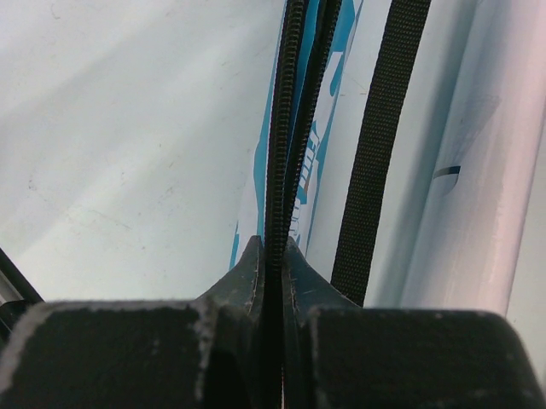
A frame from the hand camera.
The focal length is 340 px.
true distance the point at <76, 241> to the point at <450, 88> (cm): 34.5
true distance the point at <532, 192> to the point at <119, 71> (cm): 37.5
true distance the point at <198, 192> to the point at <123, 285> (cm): 9.2
